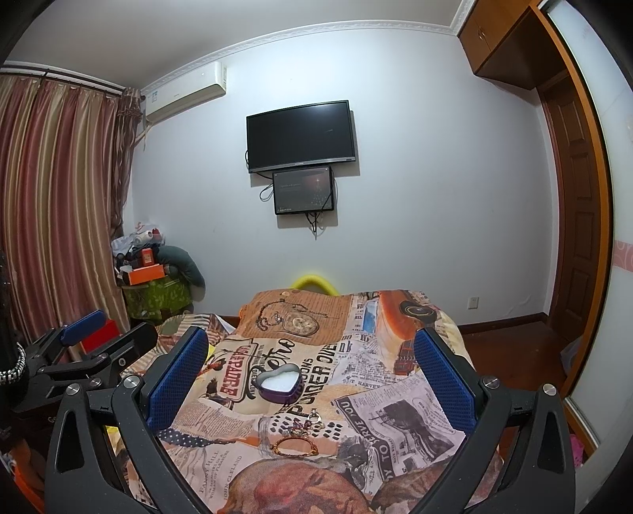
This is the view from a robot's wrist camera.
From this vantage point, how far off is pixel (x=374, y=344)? about 66.9 cm
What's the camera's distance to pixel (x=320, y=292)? about 169.7 cm
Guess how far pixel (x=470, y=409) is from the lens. about 6.1 cm
